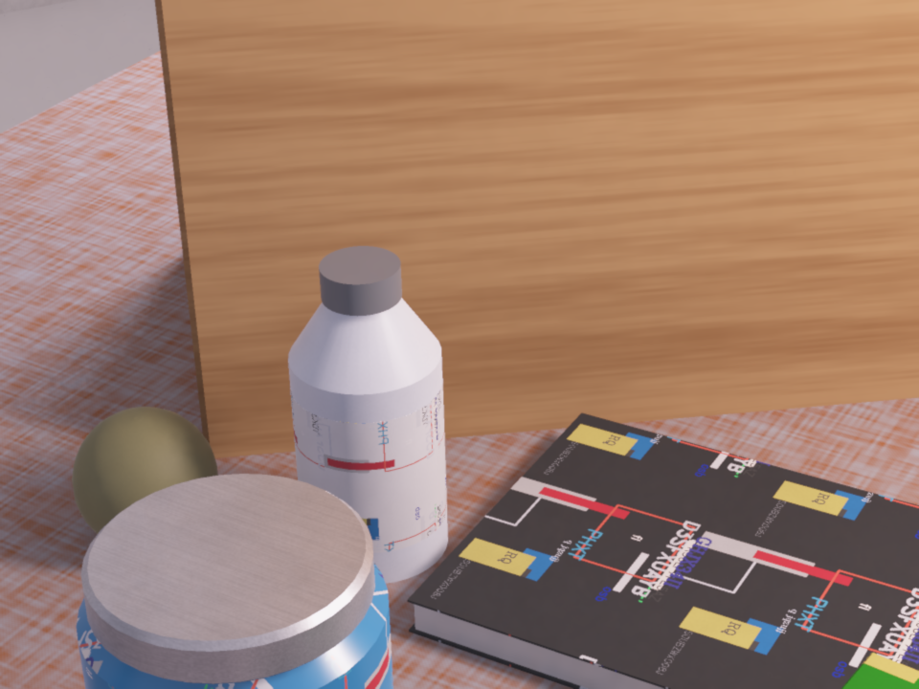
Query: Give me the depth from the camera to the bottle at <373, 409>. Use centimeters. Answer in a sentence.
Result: The camera sees the bottle at <373, 409> at a depth of 69.9 centimetres.
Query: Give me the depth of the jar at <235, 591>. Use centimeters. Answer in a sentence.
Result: The camera sees the jar at <235, 591> at a depth of 52.8 centimetres.
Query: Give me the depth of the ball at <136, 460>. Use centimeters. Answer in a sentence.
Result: The camera sees the ball at <136, 460> at a depth of 72.8 centimetres.
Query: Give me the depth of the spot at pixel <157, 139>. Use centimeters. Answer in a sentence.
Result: The camera sees the spot at pixel <157, 139> at a depth of 110.5 centimetres.
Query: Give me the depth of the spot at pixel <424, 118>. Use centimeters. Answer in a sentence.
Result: The camera sees the spot at pixel <424, 118> at a depth of 75.0 centimetres.
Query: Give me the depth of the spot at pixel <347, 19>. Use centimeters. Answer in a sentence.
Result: The camera sees the spot at pixel <347, 19> at a depth of 72.6 centimetres.
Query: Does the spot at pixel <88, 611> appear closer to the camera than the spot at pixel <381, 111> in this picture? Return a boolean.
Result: true
